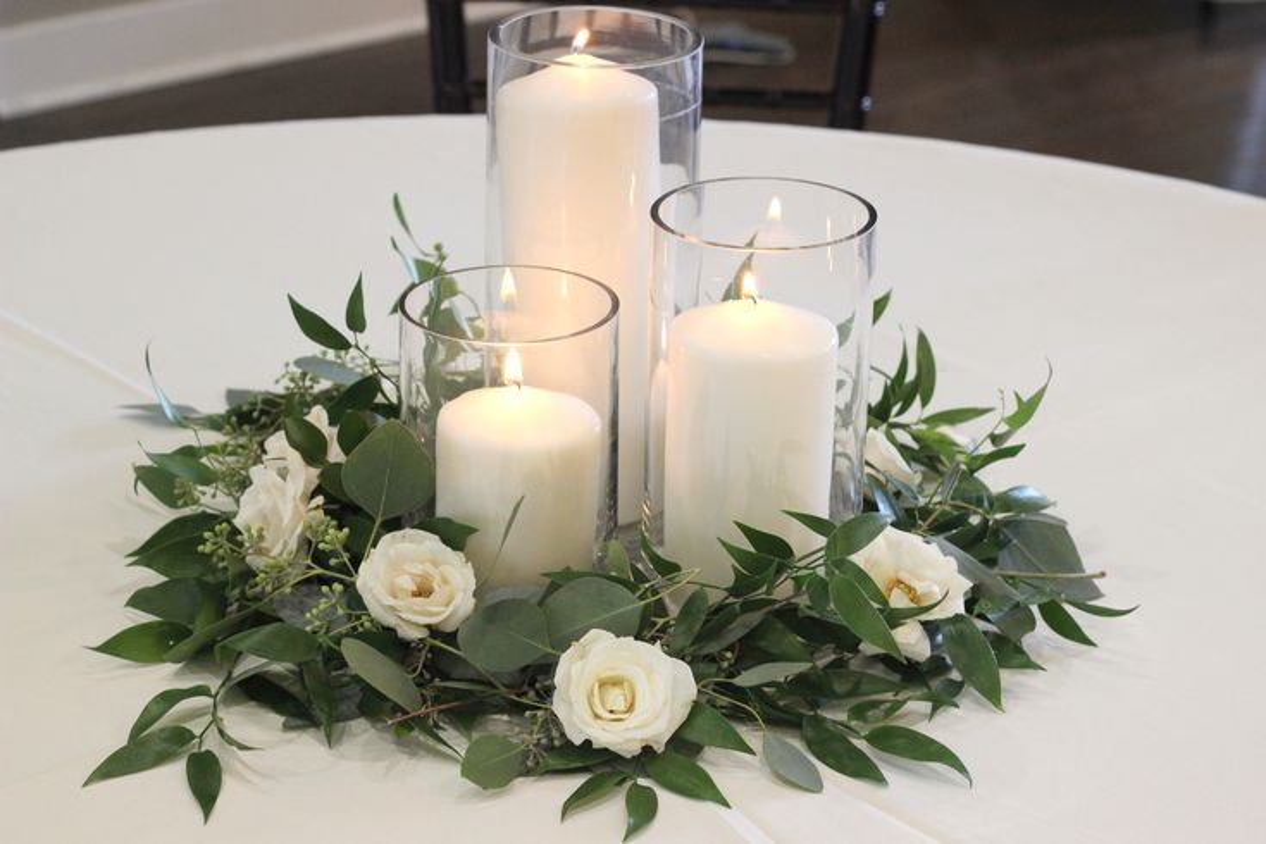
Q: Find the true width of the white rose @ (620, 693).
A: 5.7 cm
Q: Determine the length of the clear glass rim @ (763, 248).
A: 10.1 cm
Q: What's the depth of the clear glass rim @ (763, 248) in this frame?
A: 107.7 cm
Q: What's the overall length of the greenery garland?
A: 43.1 cm
